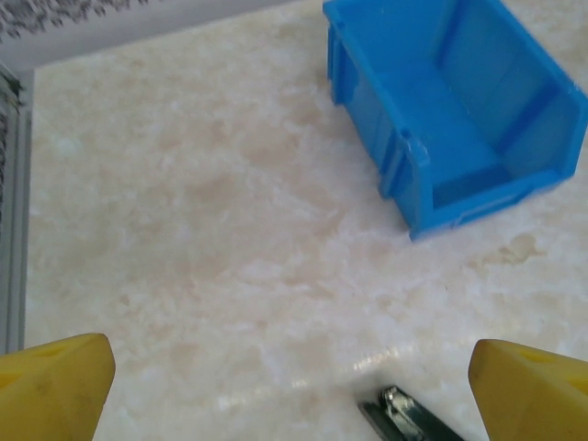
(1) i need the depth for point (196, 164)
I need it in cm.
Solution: Around 43 centimetres
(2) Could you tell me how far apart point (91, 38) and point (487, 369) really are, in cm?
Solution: Around 62 centimetres
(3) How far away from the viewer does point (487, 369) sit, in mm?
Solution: Around 88 millimetres
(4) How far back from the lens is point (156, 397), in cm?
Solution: Around 34 centimetres
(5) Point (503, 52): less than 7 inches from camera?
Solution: No
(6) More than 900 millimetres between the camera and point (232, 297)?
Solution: No
